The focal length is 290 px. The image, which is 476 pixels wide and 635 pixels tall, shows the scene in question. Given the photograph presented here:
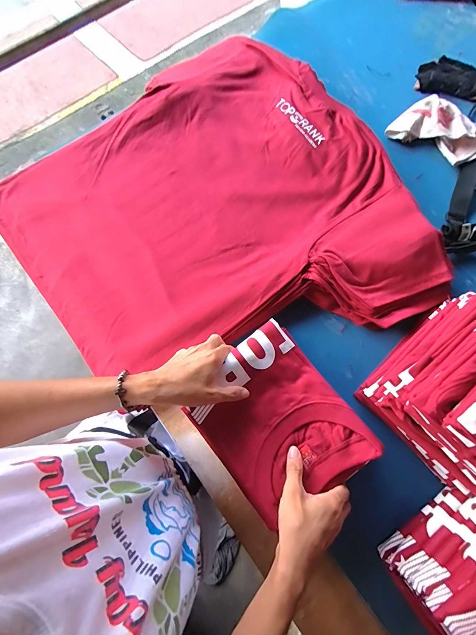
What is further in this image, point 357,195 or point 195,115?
point 195,115

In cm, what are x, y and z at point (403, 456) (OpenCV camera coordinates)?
(26.7, 22.4, 46.3)

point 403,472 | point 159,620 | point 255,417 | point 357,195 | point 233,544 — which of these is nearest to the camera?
point 159,620

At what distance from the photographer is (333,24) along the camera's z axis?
702 mm

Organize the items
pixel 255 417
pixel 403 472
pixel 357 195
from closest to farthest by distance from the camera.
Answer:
pixel 255 417
pixel 403 472
pixel 357 195

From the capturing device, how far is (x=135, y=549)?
0.267 meters

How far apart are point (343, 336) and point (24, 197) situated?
66.5 centimetres

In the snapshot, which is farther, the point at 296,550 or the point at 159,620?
the point at 296,550

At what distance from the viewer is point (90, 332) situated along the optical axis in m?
0.515

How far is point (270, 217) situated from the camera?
0.542 meters

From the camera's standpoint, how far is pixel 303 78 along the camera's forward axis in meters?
0.578

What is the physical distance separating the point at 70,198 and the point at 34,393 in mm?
389

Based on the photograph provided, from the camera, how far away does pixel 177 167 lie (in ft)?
1.886

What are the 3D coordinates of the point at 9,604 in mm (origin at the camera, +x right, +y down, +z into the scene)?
(-124, 155, 160)

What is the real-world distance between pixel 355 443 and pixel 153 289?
1.301 feet

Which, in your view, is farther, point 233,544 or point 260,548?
point 233,544

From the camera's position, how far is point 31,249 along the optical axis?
0.541m

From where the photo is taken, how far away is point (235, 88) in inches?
24.22

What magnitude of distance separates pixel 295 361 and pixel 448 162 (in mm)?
541

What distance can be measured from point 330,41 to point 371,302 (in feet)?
2.188

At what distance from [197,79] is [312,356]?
62.3 cm

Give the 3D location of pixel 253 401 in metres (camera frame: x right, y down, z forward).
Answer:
(0.023, 0.123, 0.421)

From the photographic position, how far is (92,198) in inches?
21.62
